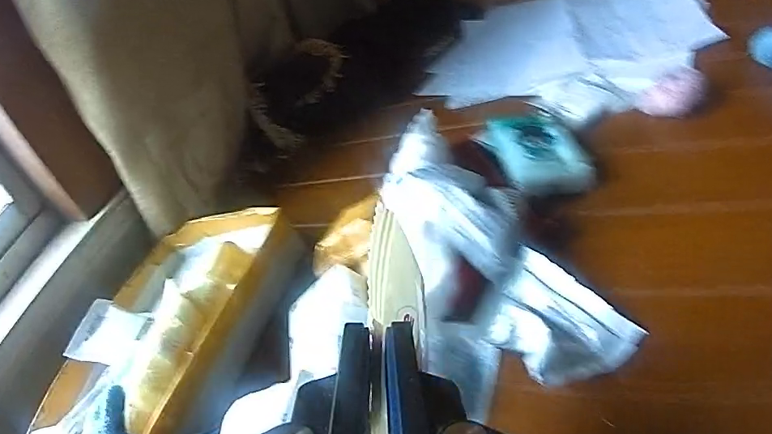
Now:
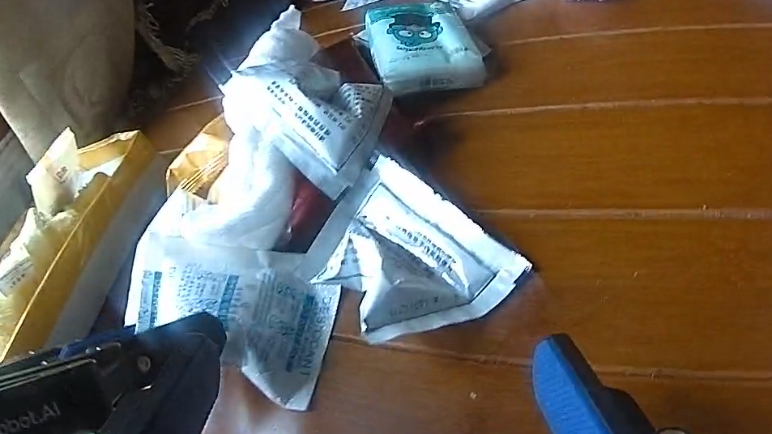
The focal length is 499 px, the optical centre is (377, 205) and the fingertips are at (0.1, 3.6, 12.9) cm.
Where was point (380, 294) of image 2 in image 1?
[548, 355]
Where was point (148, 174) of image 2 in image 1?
[286, 247]
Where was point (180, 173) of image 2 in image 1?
[333, 251]
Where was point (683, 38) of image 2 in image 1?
[747, 151]
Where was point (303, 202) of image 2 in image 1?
[463, 282]
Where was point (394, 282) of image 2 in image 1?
[559, 347]
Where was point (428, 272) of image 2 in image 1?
[574, 338]
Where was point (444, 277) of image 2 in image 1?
[584, 341]
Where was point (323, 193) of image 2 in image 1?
[483, 275]
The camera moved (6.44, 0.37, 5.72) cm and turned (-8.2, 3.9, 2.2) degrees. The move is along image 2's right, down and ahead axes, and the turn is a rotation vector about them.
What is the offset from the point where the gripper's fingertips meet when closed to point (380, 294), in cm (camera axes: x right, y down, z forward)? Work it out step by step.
Match in image 1: (548, 355)
Lens distortion: too large to triangulate
Estimated depth ≈ 16.3 cm
Right of the camera = (x − centre x) × depth ÷ focal length = (380 − 377) × 16.3 ÷ 499 = 0.1 cm
Down from the camera = (y − centre y) × depth ÷ focal length = (294 − 205) × 16.3 ÷ 499 = 2.9 cm
Offset = (right, down, depth) − fingertips = (0.1, 2.9, 16.3) − (0.1, 3.6, 12.9) = (0.0, -0.7, 3.4) cm
If I closed now, would that point be between the fingertips? no
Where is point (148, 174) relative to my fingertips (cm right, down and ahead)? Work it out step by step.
Match in image 1: (286, 247)
Lens distortion: too large to triangulate
Estimated depth ≈ 33.0 cm
Right of the camera ≈ -16.4 cm
Down from the camera ≈ -2.2 cm
Offset = (right, down, depth) − fingertips = (-16.4, -2.2, 33.0) − (0.1, 3.6, 12.9) = (-16.5, -5.8, 20.1) cm
If I closed now, would that point be between the fingertips? no
